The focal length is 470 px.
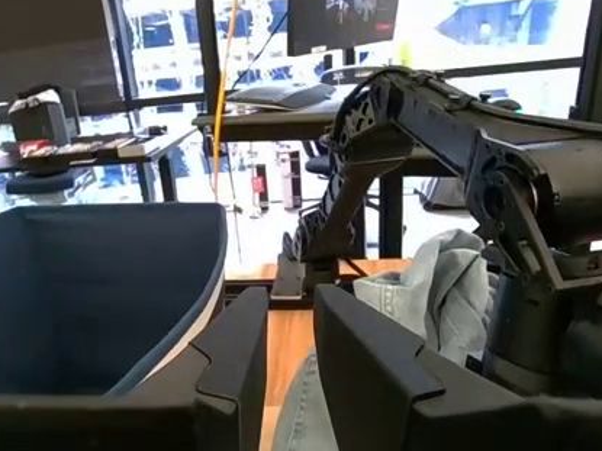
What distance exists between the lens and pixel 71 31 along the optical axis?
9.599ft

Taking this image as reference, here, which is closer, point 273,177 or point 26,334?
point 26,334

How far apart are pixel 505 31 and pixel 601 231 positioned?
3202 mm

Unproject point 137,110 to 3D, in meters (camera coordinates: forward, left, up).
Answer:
(3.174, 1.149, 0.803)

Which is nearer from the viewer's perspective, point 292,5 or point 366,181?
point 366,181

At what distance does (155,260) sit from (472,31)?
3032 mm

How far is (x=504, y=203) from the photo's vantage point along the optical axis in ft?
0.930

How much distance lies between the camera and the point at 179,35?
3088 mm

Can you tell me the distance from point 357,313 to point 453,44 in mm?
3287

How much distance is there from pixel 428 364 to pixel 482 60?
3369 millimetres

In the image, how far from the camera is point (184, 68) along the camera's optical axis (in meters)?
3.149

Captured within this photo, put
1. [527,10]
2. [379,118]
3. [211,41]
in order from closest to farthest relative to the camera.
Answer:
[379,118]
[211,41]
[527,10]

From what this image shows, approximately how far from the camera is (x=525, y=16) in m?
3.030

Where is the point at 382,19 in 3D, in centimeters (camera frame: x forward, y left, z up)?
(166.2, -27.3, 70.9)

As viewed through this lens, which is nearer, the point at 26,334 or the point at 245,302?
the point at 245,302

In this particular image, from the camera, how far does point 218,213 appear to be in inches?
20.24

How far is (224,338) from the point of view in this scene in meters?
0.075

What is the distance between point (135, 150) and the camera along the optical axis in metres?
2.099

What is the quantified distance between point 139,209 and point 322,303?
46.3cm

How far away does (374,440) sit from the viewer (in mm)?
70

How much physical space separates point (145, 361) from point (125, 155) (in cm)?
199.0

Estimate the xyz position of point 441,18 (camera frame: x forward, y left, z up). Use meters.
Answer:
(2.985, -0.845, 1.264)

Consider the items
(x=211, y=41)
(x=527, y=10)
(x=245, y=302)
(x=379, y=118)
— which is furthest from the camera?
(x=527, y=10)
